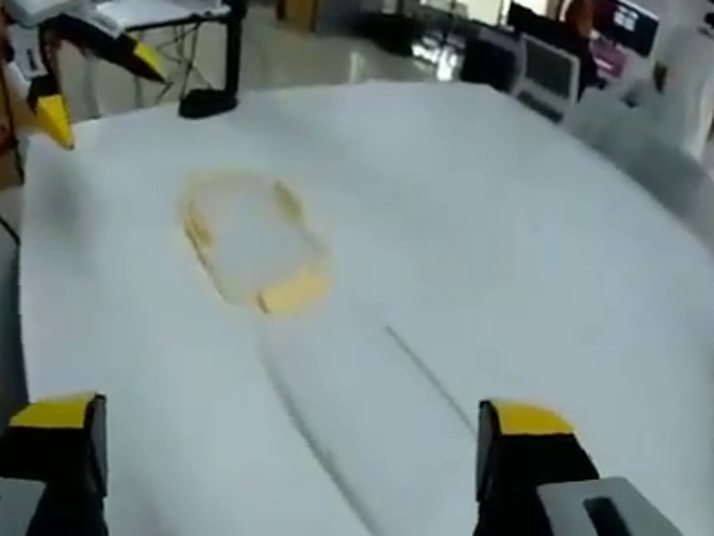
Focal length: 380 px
the spot at x=146, y=355 depth (centimetres): 24.8
depth of the spot at x=387, y=493 (centimetres): 22.4
the spot at x=413, y=71 distance from viewpoint (centimetres): 386.3
